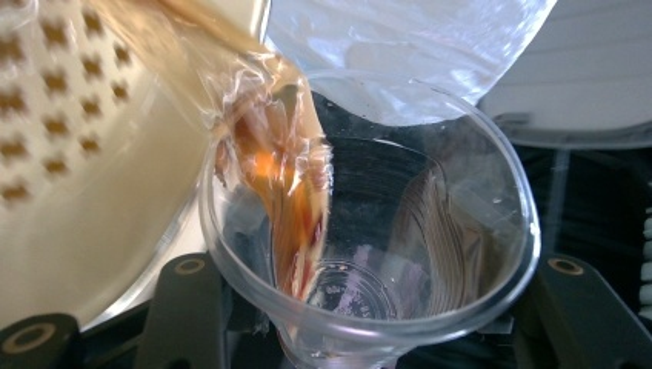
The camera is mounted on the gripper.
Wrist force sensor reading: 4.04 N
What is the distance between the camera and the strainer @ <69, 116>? The camera is 3.5 in from the strainer @ <69, 116>.
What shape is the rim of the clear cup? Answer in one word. Round
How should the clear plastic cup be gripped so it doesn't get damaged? Hold it gently around the sides, since thin plastic can crush or crack easily.
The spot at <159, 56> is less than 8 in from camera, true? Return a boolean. True
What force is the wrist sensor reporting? 4.04 N
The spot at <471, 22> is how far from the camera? Somewhere near 6.9 in.
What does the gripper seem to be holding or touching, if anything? Apparently a clear plastic cup
